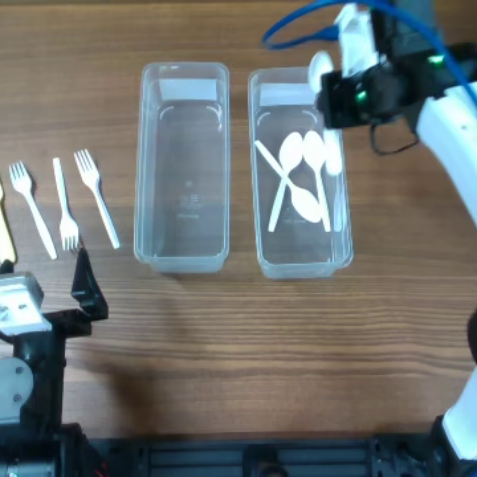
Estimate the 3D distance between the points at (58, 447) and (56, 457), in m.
0.014
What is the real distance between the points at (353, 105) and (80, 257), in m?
0.371
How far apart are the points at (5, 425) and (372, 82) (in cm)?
52.0
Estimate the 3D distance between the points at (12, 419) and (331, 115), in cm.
47.2
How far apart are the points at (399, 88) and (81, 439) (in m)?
0.520
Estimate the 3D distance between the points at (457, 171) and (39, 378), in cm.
44.7
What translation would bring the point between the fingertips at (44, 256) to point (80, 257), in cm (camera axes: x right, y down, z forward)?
5.1, 0.1, -2.4
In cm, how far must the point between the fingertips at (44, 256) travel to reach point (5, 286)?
6.1
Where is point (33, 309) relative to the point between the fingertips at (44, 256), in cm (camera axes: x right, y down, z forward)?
0.4, 6.0, -5.0
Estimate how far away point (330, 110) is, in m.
0.709
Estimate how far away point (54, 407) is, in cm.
66.0
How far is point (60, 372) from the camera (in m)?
0.683
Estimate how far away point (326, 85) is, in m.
0.705
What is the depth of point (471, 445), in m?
0.643
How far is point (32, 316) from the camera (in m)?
0.696
